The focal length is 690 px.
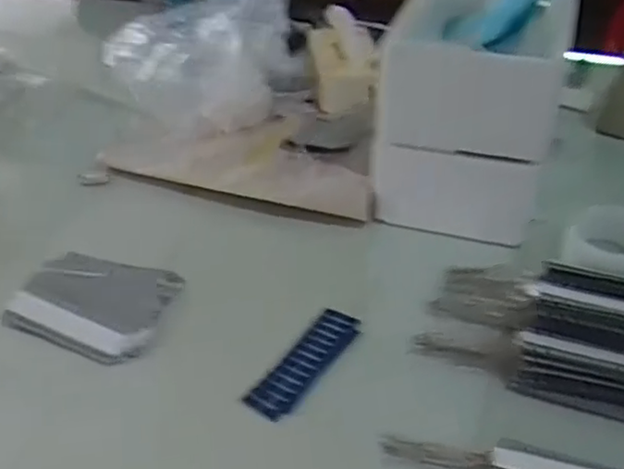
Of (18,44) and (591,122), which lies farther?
(18,44)

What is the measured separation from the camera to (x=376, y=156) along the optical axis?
72.7 centimetres

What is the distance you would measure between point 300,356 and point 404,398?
0.10 metres

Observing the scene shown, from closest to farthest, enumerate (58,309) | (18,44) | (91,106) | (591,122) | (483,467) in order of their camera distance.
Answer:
(483,467), (58,309), (591,122), (91,106), (18,44)

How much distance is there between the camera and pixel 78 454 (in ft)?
1.91

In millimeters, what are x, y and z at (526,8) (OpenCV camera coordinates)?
(212, -222, 691)

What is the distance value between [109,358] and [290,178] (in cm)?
30.2

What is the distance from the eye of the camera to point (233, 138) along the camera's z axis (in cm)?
92.6

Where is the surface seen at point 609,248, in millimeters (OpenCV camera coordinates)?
(302, 14, 694)

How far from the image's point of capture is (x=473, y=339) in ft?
1.97

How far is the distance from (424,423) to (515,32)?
1.267 feet

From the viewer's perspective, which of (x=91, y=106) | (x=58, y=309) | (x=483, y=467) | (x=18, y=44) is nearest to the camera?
(x=483, y=467)

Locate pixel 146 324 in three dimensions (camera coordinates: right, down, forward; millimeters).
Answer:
(-153, 83, 633)

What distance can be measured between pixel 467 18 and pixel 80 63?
118.9cm

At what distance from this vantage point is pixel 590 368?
0.55 metres

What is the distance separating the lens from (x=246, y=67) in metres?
0.87

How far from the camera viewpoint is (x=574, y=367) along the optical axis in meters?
0.55

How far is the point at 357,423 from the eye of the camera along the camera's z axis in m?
0.56

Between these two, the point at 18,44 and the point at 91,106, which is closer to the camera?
the point at 91,106

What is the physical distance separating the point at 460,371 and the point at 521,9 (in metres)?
0.36

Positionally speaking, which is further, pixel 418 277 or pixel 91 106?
pixel 91 106

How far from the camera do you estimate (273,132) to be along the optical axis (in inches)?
35.39

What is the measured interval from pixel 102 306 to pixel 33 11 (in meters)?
1.19
